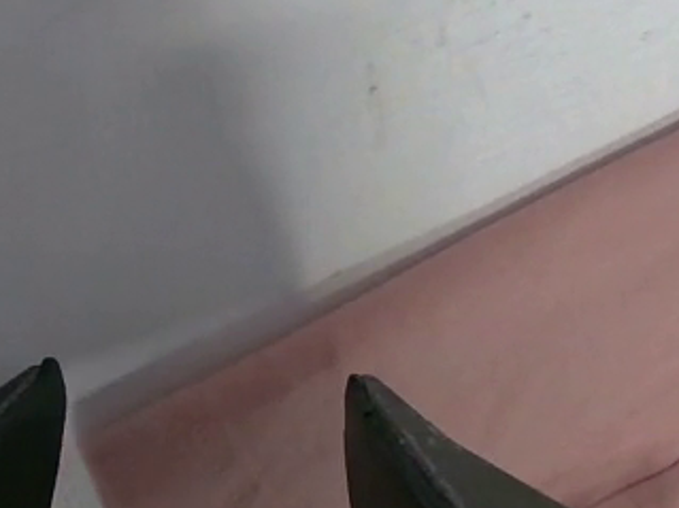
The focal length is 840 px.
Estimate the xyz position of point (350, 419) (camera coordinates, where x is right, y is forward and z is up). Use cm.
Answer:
(0.2, 15.3, -3.0)

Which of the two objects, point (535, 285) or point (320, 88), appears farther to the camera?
point (535, 285)

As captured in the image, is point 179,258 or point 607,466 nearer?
point 179,258

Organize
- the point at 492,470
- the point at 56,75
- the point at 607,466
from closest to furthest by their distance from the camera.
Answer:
the point at 492,470 < the point at 56,75 < the point at 607,466

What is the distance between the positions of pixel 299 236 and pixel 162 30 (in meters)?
0.048

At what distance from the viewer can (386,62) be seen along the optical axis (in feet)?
0.511

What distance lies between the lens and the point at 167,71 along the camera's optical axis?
0.137 metres

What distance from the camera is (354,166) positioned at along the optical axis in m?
0.162

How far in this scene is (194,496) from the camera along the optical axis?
16.7 centimetres

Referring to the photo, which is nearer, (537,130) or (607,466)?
(537,130)

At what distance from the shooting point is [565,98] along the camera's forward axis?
17.9 cm

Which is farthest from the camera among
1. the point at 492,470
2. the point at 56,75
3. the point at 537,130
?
the point at 537,130

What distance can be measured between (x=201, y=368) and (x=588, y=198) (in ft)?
0.301

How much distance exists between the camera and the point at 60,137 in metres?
0.133

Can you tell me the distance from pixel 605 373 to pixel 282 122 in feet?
0.369

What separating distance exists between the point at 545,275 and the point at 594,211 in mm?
17

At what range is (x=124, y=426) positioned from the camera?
6.20 inches

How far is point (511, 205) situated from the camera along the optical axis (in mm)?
184

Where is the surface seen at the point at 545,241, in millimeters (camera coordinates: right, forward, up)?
(44, 188, 3)

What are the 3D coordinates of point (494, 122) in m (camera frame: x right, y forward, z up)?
(0.031, 0.173, 0.026)

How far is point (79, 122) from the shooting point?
134 millimetres
